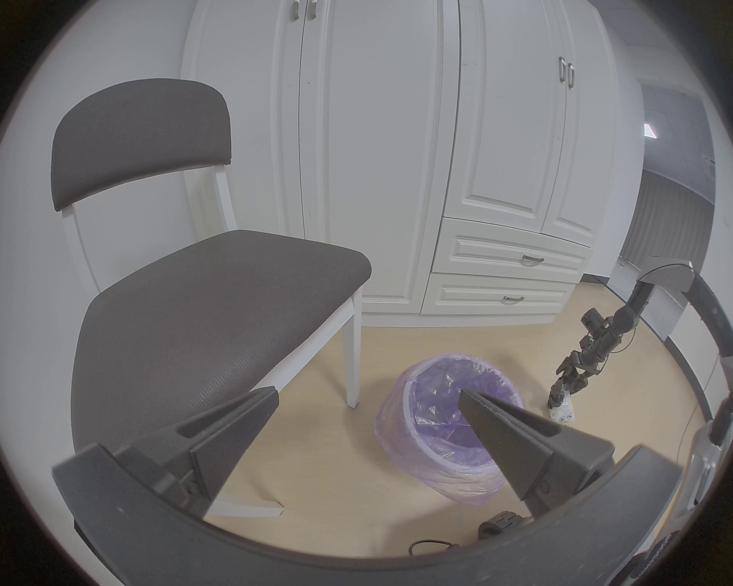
Let me know whether pixel (290, 297) is farther from the camera than 8 cm. Answer yes or no. -> yes
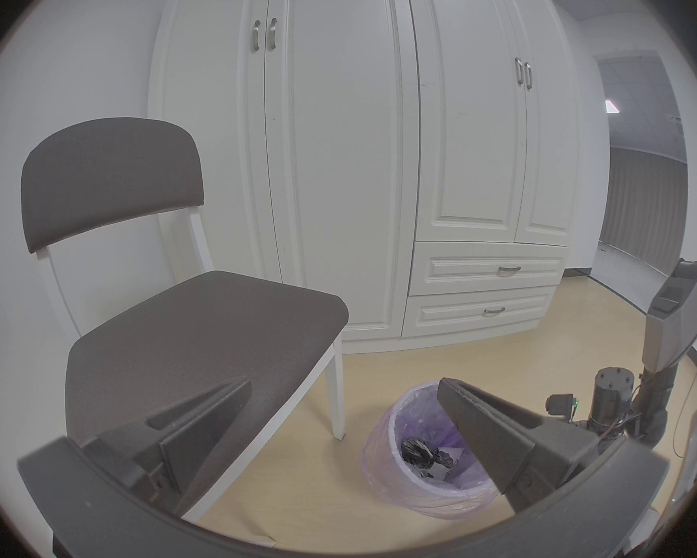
Let me know whether pixel (411, 354) is farther from the camera than 30 cm. Answer yes or no. -> yes
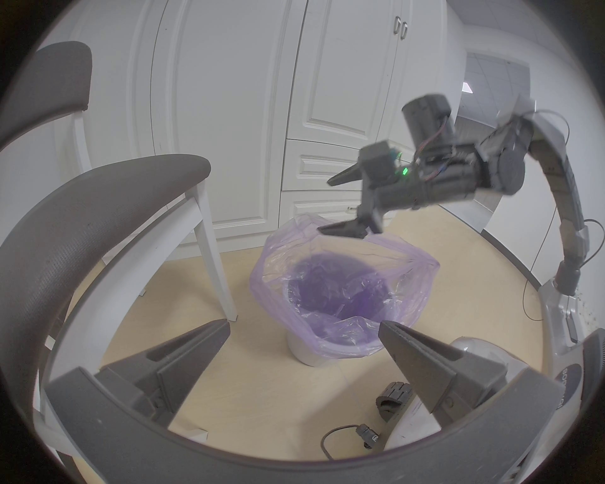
Let me know whether pixel (240, 285) is farther from the camera than 100 cm. Answer yes or no. -> no
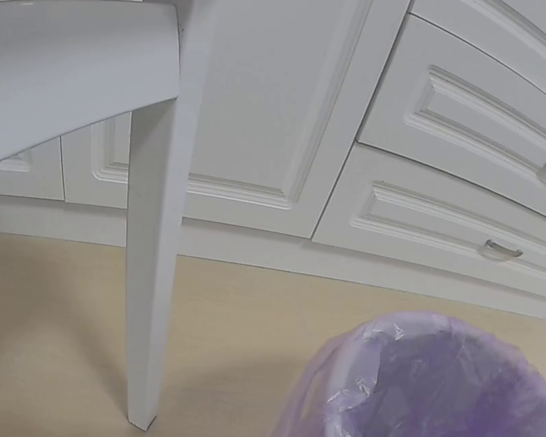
Let me know whether pixel (256, 85) is farther from the camera than 20 cm. Answer yes or no. -> yes
